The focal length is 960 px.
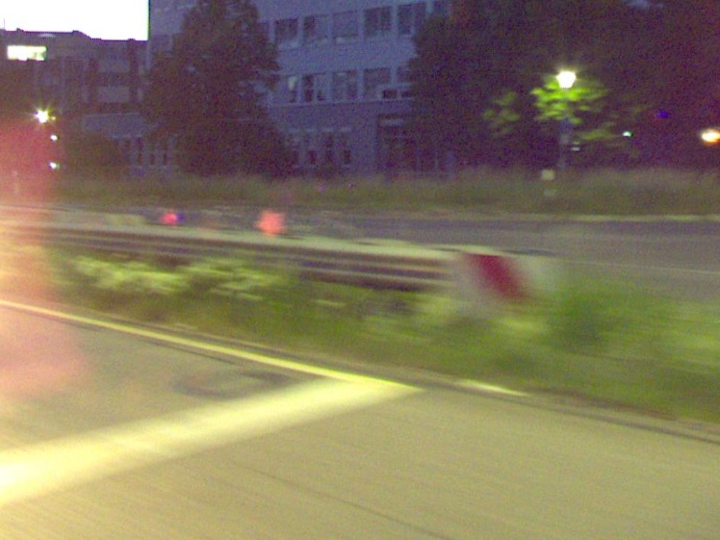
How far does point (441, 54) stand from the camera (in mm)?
39614

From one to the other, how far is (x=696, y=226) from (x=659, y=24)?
1813 centimetres

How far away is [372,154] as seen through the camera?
52.0m

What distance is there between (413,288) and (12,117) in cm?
5450

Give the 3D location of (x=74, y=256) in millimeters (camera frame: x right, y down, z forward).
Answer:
(-3268, -170, 11331)

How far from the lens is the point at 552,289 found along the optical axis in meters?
7.55

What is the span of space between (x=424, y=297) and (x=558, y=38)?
25.4 meters

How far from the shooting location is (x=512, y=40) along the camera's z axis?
34213 millimetres

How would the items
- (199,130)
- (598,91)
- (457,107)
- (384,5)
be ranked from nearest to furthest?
(598,91) → (457,107) → (199,130) → (384,5)

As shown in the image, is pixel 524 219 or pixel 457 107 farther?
pixel 457 107

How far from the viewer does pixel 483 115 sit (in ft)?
110

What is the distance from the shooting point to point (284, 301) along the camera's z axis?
8684 mm

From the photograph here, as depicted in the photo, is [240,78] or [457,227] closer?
[457,227]

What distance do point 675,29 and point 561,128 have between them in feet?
20.5

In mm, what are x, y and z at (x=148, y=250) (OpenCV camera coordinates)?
(-2234, -211, 10413)

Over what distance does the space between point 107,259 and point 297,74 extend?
52.8 m

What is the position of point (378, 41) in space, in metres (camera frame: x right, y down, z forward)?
(1.20, -13.61, 57.91)

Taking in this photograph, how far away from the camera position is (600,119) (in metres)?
32.5

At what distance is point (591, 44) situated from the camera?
36.5m

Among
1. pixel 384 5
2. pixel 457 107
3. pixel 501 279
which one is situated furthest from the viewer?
pixel 384 5

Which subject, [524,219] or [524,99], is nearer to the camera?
[524,219]

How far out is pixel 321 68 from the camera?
60.8 metres

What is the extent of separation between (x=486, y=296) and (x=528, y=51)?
89.6 ft
